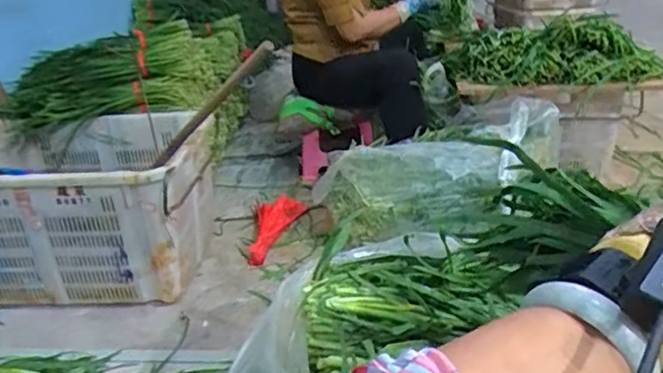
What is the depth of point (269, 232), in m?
1.54
